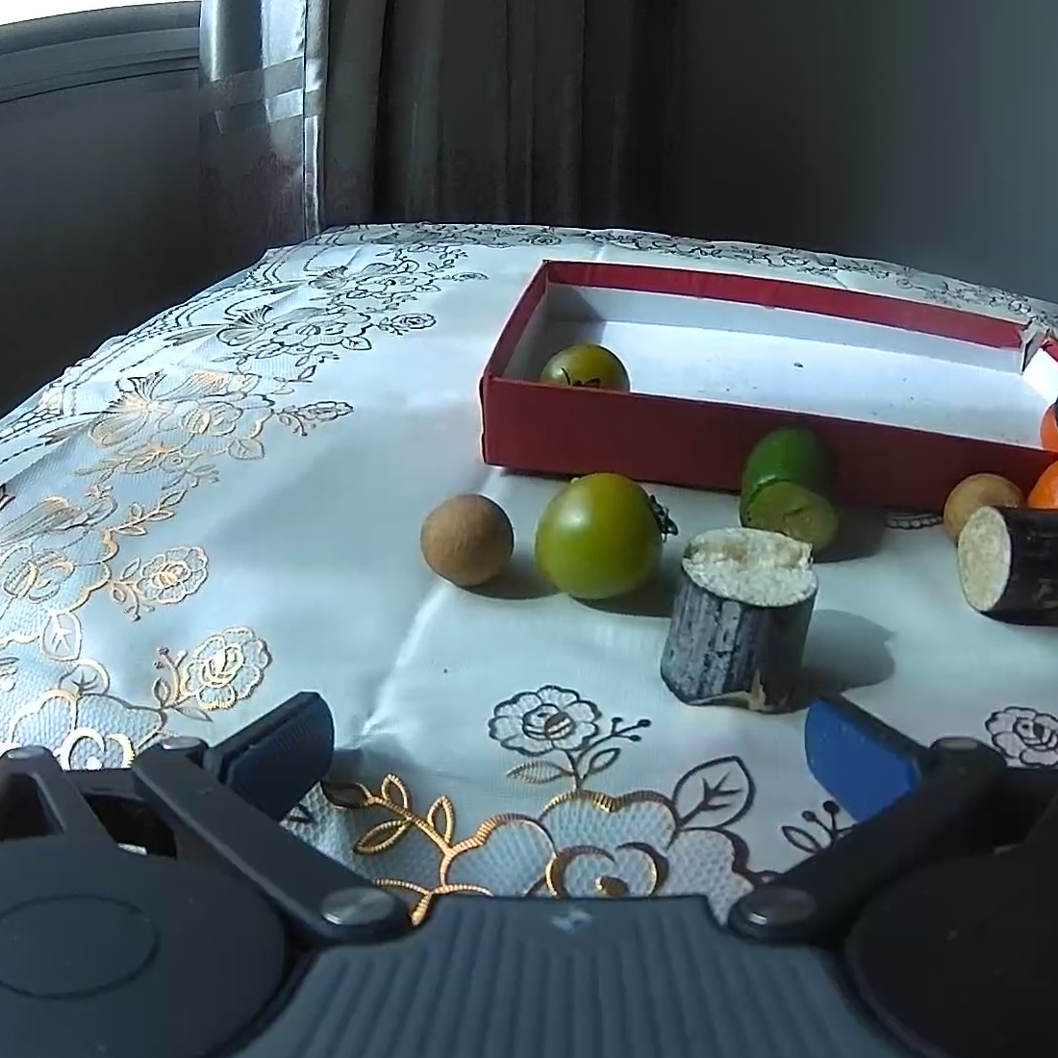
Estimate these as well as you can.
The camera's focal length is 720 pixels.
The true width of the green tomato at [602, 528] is 3.3 cm.
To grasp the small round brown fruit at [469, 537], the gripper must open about 2.5 cm.
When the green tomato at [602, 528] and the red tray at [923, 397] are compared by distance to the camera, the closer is the green tomato.
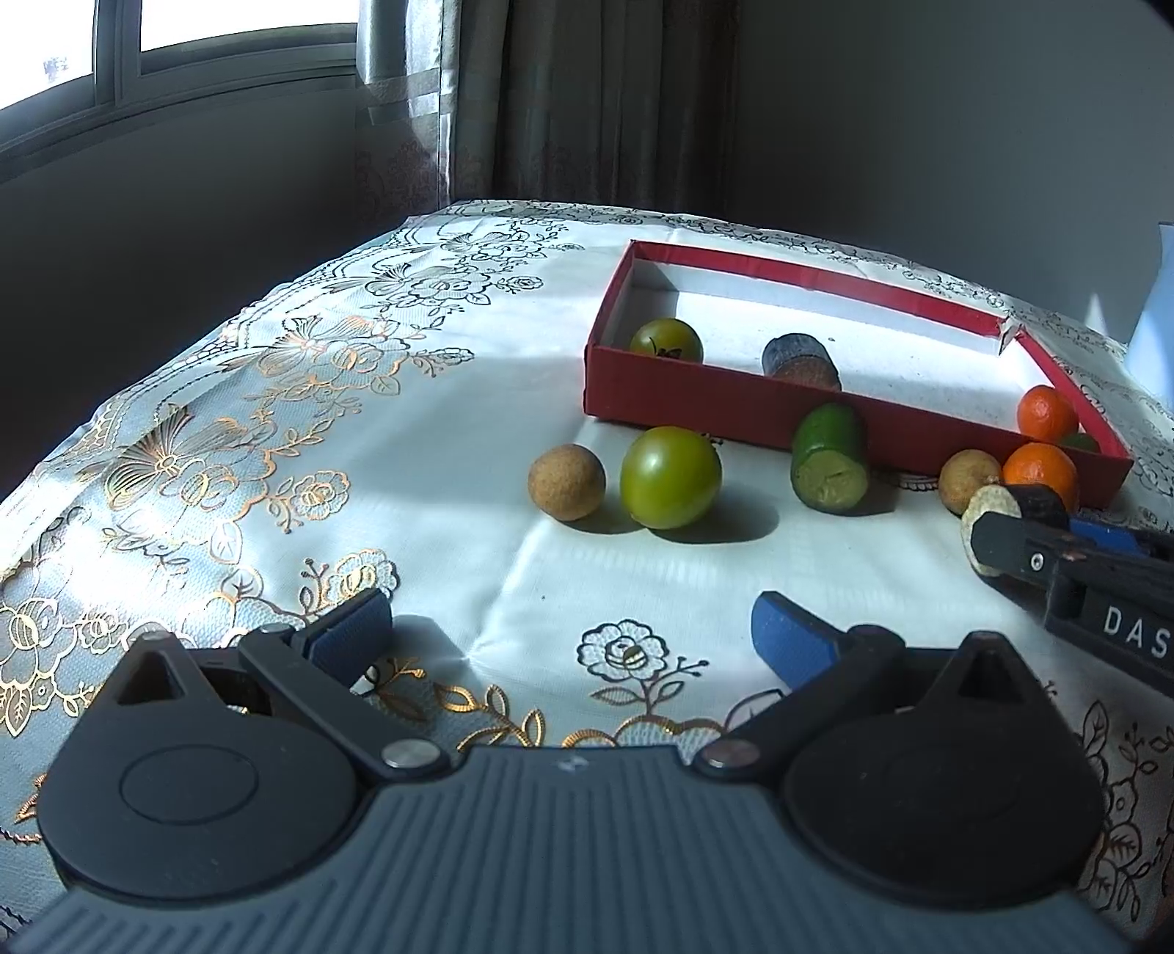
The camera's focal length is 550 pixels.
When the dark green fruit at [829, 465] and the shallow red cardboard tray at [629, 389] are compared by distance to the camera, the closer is the dark green fruit.
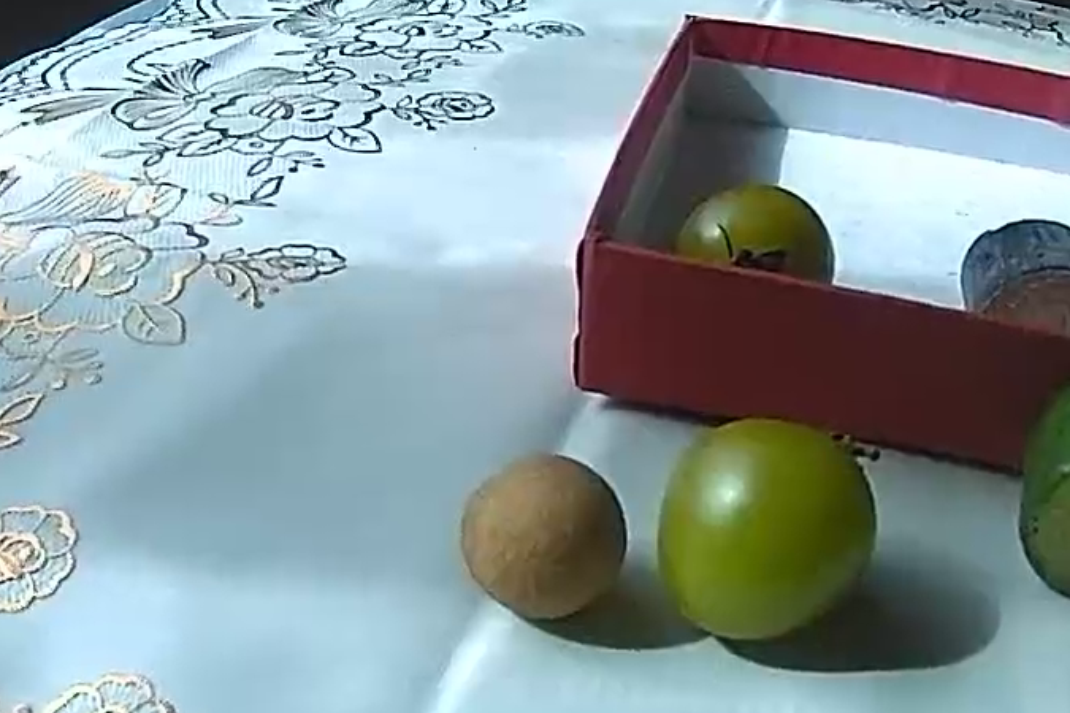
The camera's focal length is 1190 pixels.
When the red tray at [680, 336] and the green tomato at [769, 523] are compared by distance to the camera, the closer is the green tomato.
